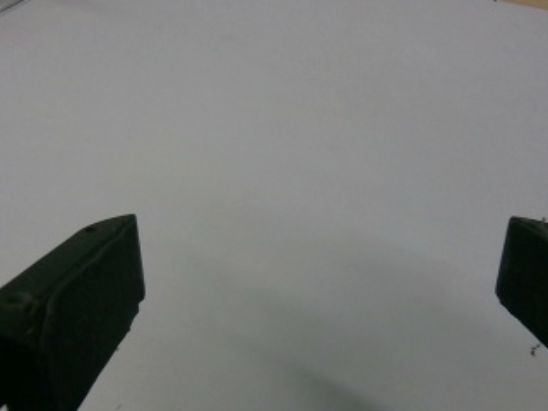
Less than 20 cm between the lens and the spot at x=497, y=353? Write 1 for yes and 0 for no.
1
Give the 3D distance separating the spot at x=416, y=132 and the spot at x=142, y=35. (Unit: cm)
21.2 cm
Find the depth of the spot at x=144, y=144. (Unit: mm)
215 mm
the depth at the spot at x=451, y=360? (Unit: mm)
142 mm
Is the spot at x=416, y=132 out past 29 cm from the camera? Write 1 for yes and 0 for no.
0
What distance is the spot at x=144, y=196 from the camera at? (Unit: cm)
19.3 cm
